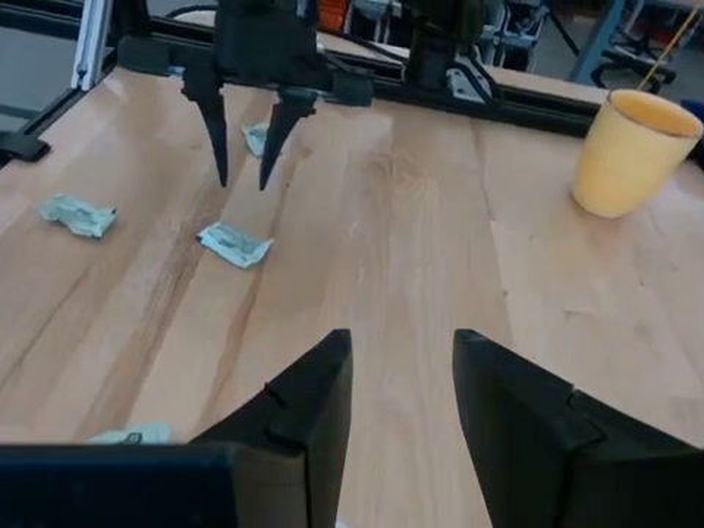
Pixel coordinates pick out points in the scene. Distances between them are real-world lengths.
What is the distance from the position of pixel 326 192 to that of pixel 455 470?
260 millimetres

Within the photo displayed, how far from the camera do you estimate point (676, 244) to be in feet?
1.521

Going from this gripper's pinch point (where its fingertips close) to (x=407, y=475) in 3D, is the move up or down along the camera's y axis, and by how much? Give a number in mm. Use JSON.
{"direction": "down", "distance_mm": 100}

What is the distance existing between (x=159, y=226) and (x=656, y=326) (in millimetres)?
403

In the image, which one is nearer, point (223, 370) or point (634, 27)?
point (223, 370)

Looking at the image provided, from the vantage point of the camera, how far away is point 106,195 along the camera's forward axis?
1.267 feet

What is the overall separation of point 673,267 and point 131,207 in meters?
0.482

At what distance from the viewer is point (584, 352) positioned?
0.347m

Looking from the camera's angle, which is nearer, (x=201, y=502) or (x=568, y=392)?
(x=201, y=502)

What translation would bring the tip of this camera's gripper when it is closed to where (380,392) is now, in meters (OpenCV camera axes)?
(0.007, 0.062, 0.191)

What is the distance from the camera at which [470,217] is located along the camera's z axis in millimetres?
442

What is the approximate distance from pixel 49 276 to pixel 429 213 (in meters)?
0.304

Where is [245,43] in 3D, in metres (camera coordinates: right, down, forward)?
(-0.071, -0.148, 0.318)

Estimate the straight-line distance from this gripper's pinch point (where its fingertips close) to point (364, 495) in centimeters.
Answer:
18.1

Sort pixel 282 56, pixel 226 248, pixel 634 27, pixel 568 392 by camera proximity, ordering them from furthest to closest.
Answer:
1. pixel 634 27
2. pixel 226 248
3. pixel 282 56
4. pixel 568 392

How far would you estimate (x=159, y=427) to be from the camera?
0.867 ft

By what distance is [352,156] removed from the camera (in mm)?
485

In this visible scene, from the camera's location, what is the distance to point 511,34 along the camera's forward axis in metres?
1.980

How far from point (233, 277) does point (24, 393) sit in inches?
5.61

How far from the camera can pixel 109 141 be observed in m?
0.440

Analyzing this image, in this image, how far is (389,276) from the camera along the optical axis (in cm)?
37.1

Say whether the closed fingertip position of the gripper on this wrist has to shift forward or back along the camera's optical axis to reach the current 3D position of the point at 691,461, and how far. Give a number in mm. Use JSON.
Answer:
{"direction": "back", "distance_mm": 69}

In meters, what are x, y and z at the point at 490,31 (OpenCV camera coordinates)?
(0.577, -0.968, 1.969)

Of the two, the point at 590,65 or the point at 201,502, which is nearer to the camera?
the point at 201,502

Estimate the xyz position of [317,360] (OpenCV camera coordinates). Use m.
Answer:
(-0.006, 0.018, 0.087)

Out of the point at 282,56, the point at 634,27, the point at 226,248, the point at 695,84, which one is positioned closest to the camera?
the point at 282,56

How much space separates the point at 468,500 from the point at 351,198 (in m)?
0.266
